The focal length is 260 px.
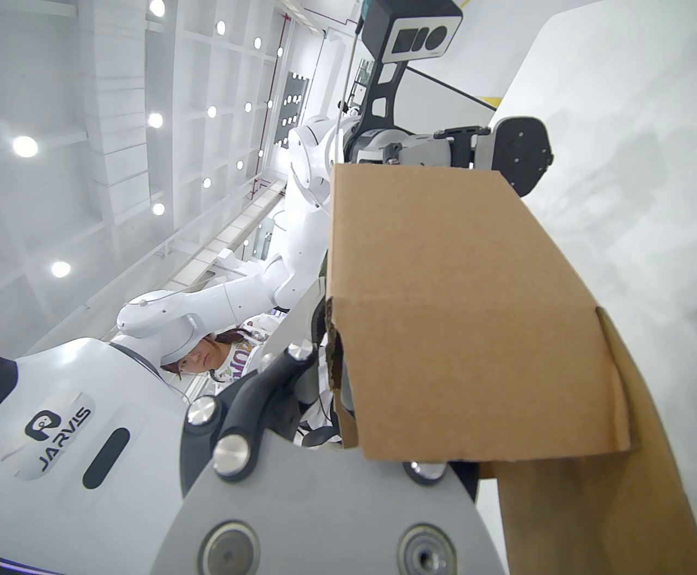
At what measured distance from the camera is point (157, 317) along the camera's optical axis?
0.45 metres

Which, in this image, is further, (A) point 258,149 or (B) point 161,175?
(A) point 258,149

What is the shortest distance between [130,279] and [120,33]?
360.3cm

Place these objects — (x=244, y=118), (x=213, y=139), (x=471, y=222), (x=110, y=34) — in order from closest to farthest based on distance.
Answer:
(x=471, y=222) → (x=110, y=34) → (x=213, y=139) → (x=244, y=118)

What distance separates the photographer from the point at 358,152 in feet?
0.78

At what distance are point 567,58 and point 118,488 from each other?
30.01 inches

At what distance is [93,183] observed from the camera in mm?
3657

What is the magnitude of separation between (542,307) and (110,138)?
526.2 centimetres

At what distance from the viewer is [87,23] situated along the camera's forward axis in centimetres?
265.9

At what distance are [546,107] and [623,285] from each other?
0.27 metres

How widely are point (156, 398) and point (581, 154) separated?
1.997 ft

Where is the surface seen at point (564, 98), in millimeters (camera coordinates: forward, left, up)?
(295, -267, 210)

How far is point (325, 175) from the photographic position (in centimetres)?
29.8

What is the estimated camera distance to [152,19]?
3332 mm

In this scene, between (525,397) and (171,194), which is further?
(171,194)

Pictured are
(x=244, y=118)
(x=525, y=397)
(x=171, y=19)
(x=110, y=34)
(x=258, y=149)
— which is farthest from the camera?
(x=258, y=149)

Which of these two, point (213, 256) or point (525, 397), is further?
point (213, 256)

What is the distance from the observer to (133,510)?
0.26 metres

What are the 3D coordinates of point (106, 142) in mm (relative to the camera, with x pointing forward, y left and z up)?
(3470, 3481, 1840)

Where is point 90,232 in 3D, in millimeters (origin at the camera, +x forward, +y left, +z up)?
(3615, 3850, 553)

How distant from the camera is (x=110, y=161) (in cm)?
361.5

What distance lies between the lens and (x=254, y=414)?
65 mm

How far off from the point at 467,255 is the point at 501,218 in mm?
29
